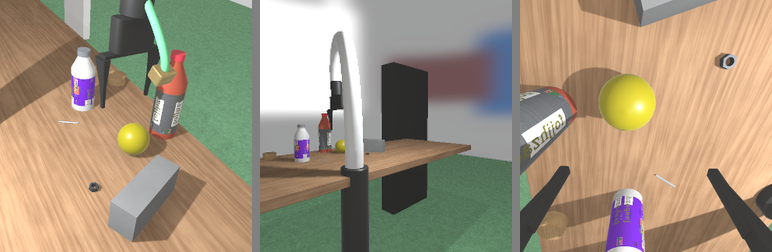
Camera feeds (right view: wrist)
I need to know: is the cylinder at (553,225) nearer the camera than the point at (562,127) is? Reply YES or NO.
NO
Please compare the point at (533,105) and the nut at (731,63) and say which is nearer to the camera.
The point at (533,105)
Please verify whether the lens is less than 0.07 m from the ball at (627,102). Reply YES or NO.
NO
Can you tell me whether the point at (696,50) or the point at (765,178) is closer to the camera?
The point at (696,50)
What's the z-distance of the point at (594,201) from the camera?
0.281 m
